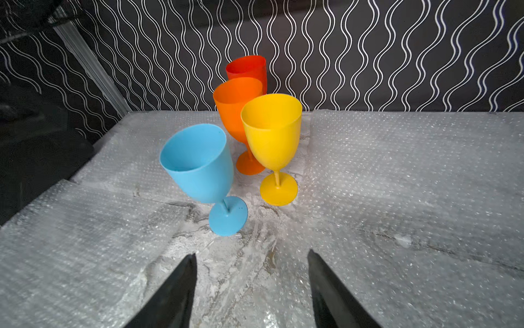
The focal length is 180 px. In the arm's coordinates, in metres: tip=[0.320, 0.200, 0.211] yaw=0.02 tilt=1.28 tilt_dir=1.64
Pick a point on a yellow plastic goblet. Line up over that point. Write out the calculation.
Yellow plastic goblet: at (271, 114)
Where the gripper would land: (282, 327)
Gap right in the picture ≈ 0.014 m (measured parallel to the ground, though from here the point appears left of the landing spot)
Gap up in the picture ≈ 0.224 m
Picture right, in the arm's axes = (cos(yaw), sin(yaw)) = (cos(0.02), sin(0.02)) = (1.000, 0.020)
Picture up, in the arm's axes = (-sin(yaw), cos(yaw)) = (-0.020, 1.000)
Move = gap right × picture right + gap up × picture up = 0.014 × (1.000, 0.020) + 0.224 × (-0.020, 1.000) = (0.010, 0.224) m
Goal = tip + move = (0.320, 0.200) + (0.010, 0.224) = (0.330, 0.424) m
Length of the move = √(0.010² + 0.224²) = 0.224 m
Lined up already (within 0.02 m)? 0.224 ≥ 0.02, so no
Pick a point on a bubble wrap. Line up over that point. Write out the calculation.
Bubble wrap: at (82, 242)
Where the gripper would land: (282, 327)
Gap right in the picture ≈ -0.376 m
Gap up in the picture ≈ 0.122 m
Picture right, in the arm's axes = (cos(yaw), sin(yaw)) = (cos(0.02), sin(0.02)) = (1.000, 0.020)
Picture up, in the arm's axes = (-sin(yaw), cos(yaw)) = (-0.020, 1.000)
Move = gap right × picture right + gap up × picture up = -0.376 × (1.000, 0.020) + 0.122 × (-0.020, 1.000) = (-0.378, 0.114) m
Goal = tip + move = (0.320, 0.200) + (-0.378, 0.114) = (-0.058, 0.314) m
Length of the move = √((-0.378)² + 0.114²) = 0.395 m
Lined up already (within 0.02 m)? 0.395 ≥ 0.02, so no
